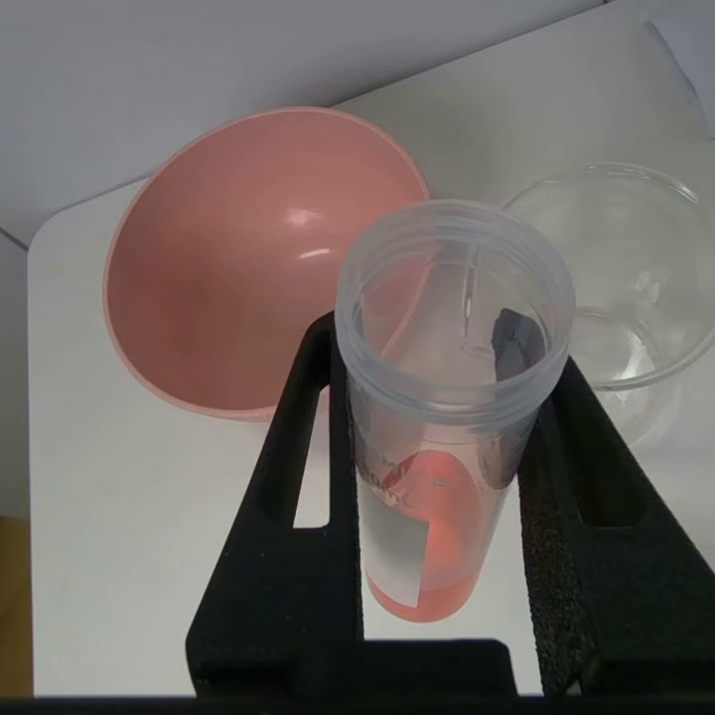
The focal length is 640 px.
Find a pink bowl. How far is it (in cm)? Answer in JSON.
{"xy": [250, 212], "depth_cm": 33.5}
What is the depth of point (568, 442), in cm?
9.7
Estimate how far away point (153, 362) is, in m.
0.281
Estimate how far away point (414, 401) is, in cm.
8.9
